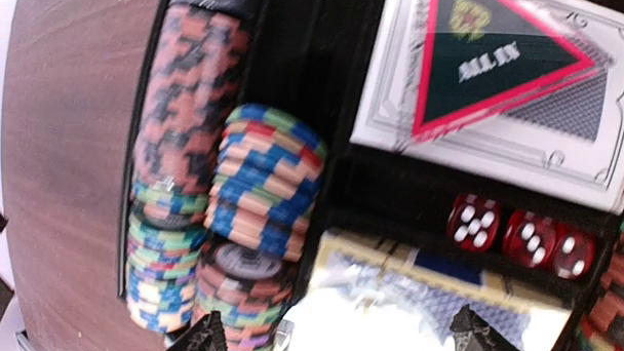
Question: left or right: which way must the die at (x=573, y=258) shift to be centred horizontally in the frame?
1) left
2) right
Answer: 1

Question: Would a person carrying the die over to the red dice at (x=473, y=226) have to move it toward the right or the left side of the photo?
1) right
2) left
Answer: 2

Question: Would the gripper fingertips undershoot the red dice given a forward move of 1 centimeter?
1) Yes
2) No
Answer: 1

